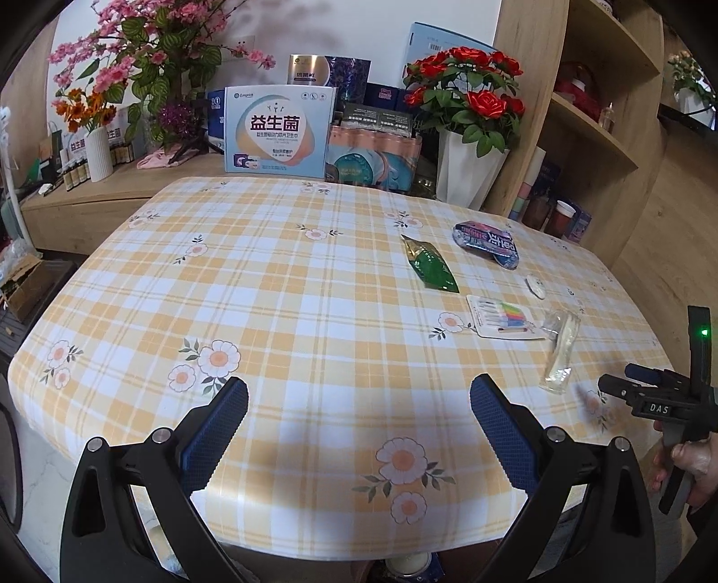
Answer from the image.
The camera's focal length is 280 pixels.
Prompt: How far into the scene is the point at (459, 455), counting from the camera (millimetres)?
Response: 186 millimetres

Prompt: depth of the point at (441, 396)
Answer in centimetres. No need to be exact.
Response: 23 centimetres

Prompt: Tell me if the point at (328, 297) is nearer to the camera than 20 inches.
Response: Yes

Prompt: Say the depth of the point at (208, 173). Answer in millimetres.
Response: 605 millimetres

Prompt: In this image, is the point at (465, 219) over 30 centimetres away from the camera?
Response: Yes

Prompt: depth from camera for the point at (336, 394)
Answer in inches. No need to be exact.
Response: 8 inches

